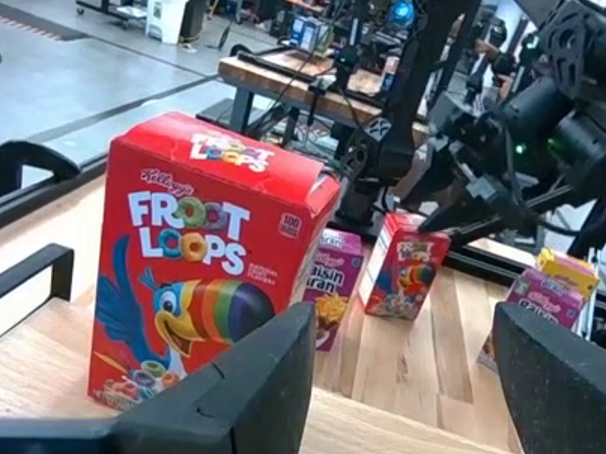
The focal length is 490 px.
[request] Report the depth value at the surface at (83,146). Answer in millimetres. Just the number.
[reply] 2880
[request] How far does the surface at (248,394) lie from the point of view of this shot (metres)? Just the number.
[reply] 0.065
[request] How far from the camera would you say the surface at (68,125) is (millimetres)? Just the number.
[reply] 3068
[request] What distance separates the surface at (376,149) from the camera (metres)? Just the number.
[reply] 0.696
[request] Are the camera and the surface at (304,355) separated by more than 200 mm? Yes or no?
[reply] No
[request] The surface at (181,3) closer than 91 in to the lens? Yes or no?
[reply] No
